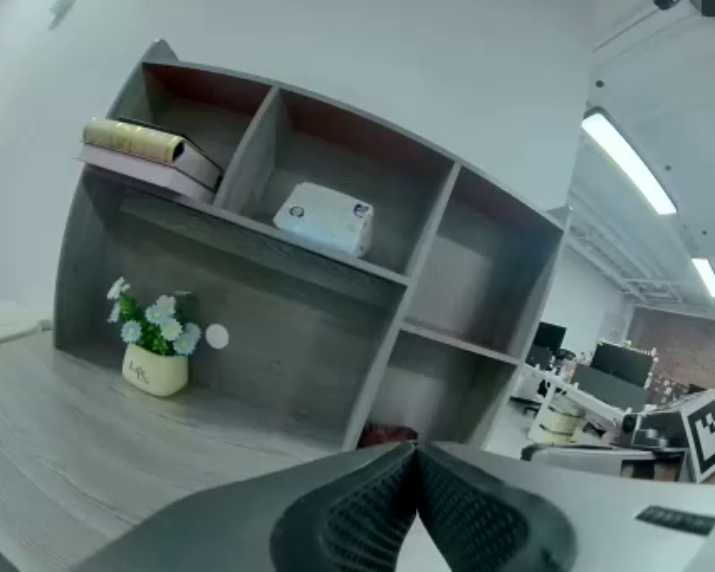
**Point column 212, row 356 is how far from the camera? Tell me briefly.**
Depth: 498 millimeters.

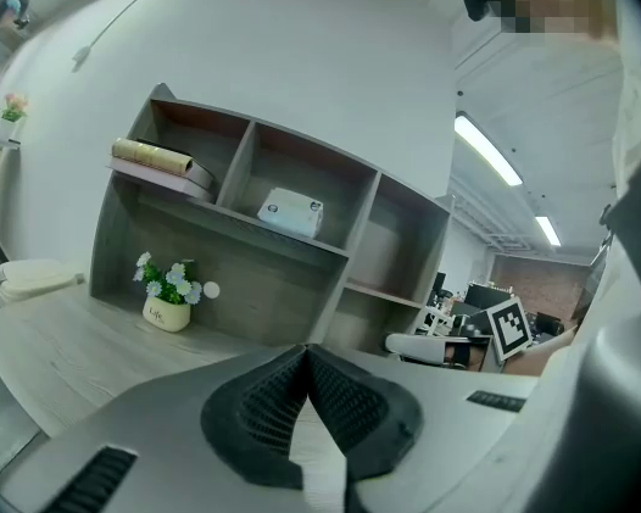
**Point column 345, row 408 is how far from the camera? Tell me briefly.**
Depth: 67 millimeters.

